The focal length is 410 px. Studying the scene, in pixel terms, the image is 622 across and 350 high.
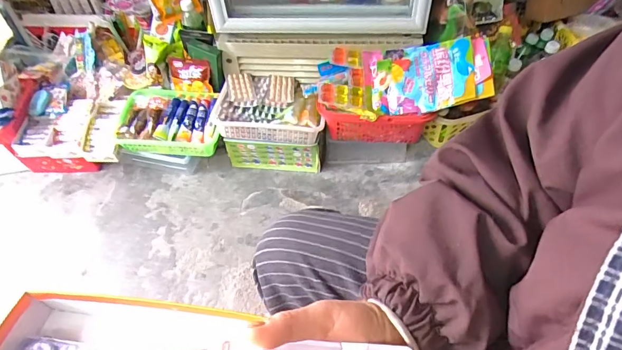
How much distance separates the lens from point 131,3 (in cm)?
114.9

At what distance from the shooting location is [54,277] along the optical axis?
932 mm

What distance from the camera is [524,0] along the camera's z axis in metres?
1.02

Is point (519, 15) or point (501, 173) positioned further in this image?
point (519, 15)

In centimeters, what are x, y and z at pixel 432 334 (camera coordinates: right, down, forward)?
(8.7, 11.4, 29.0)

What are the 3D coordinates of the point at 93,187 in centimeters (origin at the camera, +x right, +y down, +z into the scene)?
(-57.8, 3.3, 108.1)

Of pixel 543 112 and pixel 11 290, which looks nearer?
pixel 543 112

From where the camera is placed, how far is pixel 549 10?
1.00m

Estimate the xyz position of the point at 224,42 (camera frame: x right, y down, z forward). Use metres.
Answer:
(-0.218, -0.331, 1.020)

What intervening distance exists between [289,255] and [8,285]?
842 millimetres

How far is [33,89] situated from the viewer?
1073mm

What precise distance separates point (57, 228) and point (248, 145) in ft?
1.74

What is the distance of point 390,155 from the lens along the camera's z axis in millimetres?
1069

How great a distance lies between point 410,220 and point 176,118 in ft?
2.72

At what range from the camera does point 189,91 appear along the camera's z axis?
109.2 centimetres

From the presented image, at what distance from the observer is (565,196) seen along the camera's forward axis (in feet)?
0.94

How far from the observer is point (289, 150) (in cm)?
101.4

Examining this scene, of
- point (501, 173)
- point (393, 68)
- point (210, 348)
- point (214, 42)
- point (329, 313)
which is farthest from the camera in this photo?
point (214, 42)

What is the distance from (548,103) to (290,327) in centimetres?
24.5

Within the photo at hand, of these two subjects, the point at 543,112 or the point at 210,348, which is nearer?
the point at 543,112

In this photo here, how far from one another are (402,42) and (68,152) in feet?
2.84

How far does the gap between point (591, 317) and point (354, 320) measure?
156 millimetres

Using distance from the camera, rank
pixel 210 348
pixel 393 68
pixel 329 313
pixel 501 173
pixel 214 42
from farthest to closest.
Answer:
1. pixel 214 42
2. pixel 393 68
3. pixel 210 348
4. pixel 501 173
5. pixel 329 313
